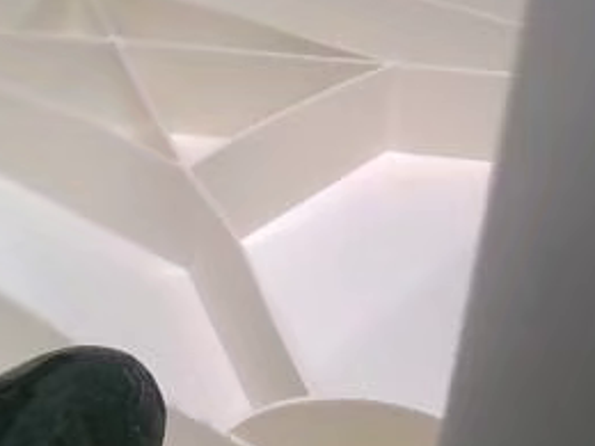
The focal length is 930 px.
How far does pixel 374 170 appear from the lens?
0.925 feet

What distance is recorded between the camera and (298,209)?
0.847 feet

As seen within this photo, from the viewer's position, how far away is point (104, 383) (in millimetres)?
85

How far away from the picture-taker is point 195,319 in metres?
0.210

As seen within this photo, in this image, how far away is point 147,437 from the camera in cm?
9.1

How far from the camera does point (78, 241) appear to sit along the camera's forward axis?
23.9 cm

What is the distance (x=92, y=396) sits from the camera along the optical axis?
3.19 inches

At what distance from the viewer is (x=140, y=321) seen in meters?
0.210
